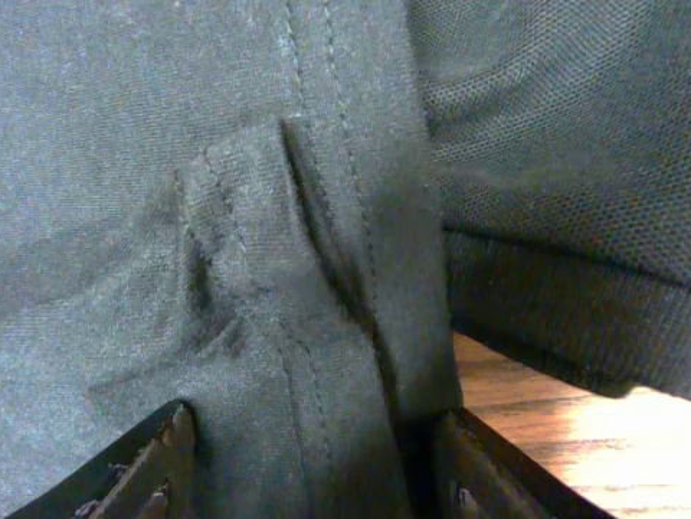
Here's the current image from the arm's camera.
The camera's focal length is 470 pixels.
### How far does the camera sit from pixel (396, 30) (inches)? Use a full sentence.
The scene depth at pixel (396, 30) is 3.5 inches.

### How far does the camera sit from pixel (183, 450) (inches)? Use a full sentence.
The scene depth at pixel (183, 450) is 3.5 inches.

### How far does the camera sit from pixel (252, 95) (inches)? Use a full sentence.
The scene depth at pixel (252, 95) is 3.7 inches.

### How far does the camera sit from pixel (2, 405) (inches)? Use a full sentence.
The scene depth at pixel (2, 405) is 4.3 inches.

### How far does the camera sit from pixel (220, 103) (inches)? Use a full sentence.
The scene depth at pixel (220, 103) is 3.8 inches.

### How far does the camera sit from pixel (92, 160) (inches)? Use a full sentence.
The scene depth at pixel (92, 160) is 4.1 inches.

